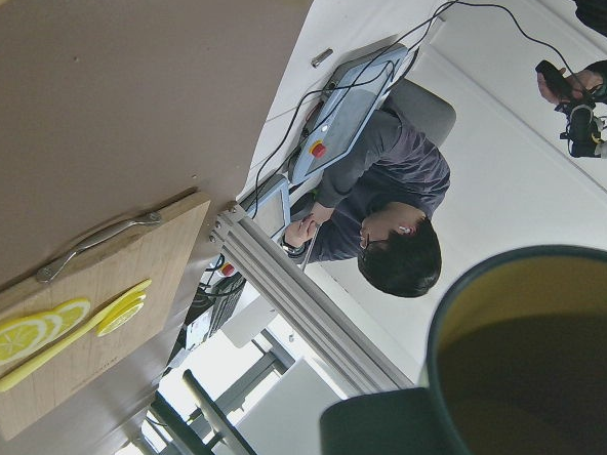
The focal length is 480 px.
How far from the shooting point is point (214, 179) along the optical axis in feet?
1.661

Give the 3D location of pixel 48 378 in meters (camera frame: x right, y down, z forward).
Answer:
(-0.281, 0.167, 0.523)

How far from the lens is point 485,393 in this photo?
183 mm

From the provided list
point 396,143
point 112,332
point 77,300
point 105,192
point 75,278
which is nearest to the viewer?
point 105,192

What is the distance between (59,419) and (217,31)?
678 mm

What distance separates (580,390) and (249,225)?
44.5cm

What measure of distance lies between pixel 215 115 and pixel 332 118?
0.504 m

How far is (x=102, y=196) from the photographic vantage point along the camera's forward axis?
1.216 ft

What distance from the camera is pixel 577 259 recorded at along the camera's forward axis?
5.62 inches

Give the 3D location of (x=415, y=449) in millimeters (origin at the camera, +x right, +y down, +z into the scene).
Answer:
(27, 53, 113)

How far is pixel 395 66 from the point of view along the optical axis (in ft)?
3.114

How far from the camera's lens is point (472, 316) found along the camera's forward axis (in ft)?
0.504

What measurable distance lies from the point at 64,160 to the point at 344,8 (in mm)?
502

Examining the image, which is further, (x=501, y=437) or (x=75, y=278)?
(x=75, y=278)

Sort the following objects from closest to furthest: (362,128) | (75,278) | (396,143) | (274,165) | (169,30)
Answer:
(169,30)
(75,278)
(274,165)
(362,128)
(396,143)

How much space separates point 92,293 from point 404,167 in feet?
3.261

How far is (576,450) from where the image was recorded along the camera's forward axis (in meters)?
0.177

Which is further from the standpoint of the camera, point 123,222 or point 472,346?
point 123,222

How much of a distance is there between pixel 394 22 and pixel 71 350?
0.746m

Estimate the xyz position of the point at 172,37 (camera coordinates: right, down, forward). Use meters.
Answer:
(-0.082, -0.120, 0.300)

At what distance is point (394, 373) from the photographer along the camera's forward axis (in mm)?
532

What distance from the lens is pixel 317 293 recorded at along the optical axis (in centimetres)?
55.7
